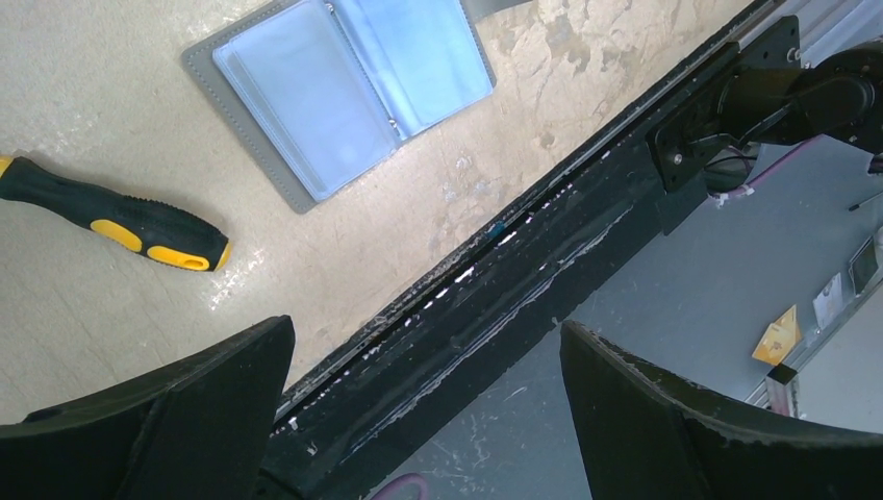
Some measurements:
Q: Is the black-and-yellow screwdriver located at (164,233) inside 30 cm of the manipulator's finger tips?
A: yes
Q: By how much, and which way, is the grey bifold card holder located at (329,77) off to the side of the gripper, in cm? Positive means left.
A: +5.8
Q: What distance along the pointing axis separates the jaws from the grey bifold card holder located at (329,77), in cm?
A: 16.0
